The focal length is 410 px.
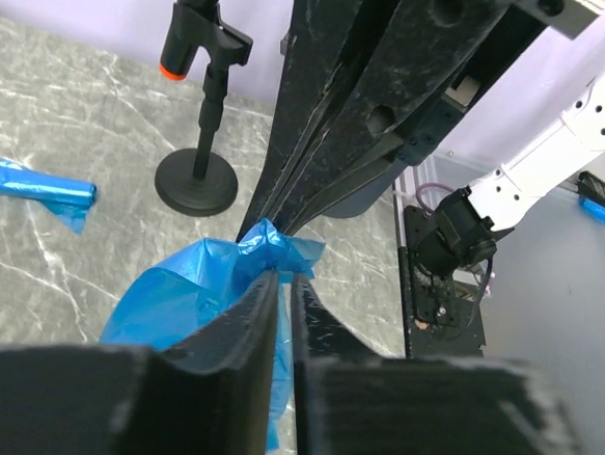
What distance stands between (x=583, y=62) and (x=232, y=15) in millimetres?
575

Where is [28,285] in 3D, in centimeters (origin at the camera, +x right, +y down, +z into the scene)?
(-28.3, 6.0, 41.3)

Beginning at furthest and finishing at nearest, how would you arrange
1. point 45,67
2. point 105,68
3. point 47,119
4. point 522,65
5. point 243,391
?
point 522,65 → point 105,68 → point 45,67 → point 47,119 → point 243,391

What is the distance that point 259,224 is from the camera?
13.8cm

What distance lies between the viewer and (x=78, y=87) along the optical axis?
58.2cm

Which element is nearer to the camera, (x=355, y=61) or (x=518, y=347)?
(x=355, y=61)

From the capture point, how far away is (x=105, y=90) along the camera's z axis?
1.956 feet

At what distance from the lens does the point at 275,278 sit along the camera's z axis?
0.14 meters

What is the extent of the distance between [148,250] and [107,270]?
0.167ft

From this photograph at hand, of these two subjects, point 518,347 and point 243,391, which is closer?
point 243,391

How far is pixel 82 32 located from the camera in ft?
2.17

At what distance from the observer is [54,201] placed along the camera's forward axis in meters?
0.47

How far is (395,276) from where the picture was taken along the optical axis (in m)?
0.58

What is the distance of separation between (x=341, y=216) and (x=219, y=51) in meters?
0.30

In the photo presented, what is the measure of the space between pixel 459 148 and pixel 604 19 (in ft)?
0.95

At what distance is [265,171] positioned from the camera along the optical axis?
0.14 m

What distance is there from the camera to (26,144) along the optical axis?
50.3cm

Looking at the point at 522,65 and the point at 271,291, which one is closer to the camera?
the point at 271,291

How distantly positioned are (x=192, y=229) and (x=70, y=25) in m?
0.43

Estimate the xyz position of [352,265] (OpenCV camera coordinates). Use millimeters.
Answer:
(70, 53, 570)

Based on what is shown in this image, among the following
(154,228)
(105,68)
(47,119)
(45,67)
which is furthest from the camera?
(105,68)

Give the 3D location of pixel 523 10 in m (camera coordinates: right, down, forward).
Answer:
(0.060, -0.059, 0.111)

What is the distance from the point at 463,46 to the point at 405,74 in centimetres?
1.5
